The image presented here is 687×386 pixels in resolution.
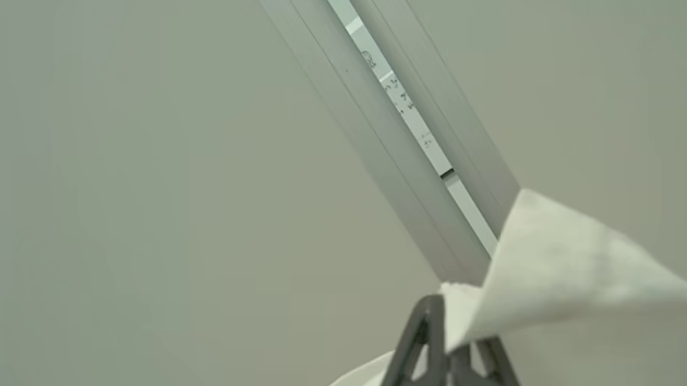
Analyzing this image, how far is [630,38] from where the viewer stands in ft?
0.949

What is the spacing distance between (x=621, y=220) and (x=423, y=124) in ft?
0.416

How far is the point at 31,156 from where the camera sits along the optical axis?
1.365ft

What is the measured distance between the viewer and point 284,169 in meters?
0.338

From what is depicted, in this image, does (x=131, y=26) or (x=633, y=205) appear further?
(x=131, y=26)

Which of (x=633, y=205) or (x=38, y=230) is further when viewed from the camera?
(x=38, y=230)

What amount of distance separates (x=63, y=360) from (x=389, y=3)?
35.1 centimetres

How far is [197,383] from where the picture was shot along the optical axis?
0.384 meters

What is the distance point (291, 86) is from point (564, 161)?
0.166m

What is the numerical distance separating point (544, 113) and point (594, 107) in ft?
0.090

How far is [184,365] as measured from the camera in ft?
1.266

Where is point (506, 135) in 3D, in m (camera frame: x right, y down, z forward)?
(0.095, -0.033, 0.309)

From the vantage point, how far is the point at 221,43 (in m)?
0.353

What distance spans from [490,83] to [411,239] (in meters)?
0.102

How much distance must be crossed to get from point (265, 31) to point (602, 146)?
209 mm

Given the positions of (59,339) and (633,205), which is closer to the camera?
(633,205)

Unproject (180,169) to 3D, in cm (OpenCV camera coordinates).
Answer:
(-10.3, -1.3, 36.9)

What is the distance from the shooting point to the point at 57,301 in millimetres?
421

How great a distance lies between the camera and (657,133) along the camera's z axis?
0.903 feet

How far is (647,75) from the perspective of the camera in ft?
0.932

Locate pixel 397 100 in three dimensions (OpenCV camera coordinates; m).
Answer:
(0.033, -0.055, 0.333)
